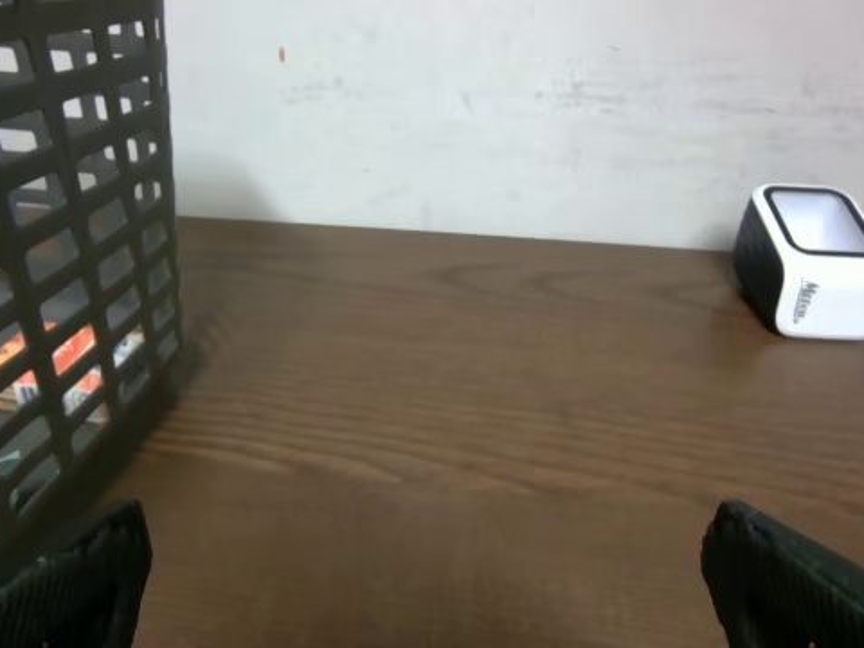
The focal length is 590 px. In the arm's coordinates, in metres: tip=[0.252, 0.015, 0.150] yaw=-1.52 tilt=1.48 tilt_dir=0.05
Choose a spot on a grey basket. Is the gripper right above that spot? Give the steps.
Grey basket: pixel (9, 189)
Spot straight below the gripper: below the picture
Offset right in the picture ≈ -0.151 m
Offset up in the picture ≈ 0.140 m
Picture right, in the arm's axes = (cos(yaw), sin(yaw)) = (cos(-1.52), sin(-1.52)) = (0.051, -0.999)
Picture up, in the arm's axes = (-sin(yaw), cos(yaw)) = (0.999, 0.051)
Move = offset right * picture right + offset up * picture up = -0.151 * (0.051, -0.999) + 0.140 * (0.999, 0.051) = (0.132, 0.158) m
Goal = tip + move = (0.252, 0.015) + (0.132, 0.158) = (0.384, 0.173) m
Length of the move = sqrt(0.132^2 + 0.158^2) = 0.206 m
Lined up (within 0.02 m)? 0.206 >= 0.02, so no
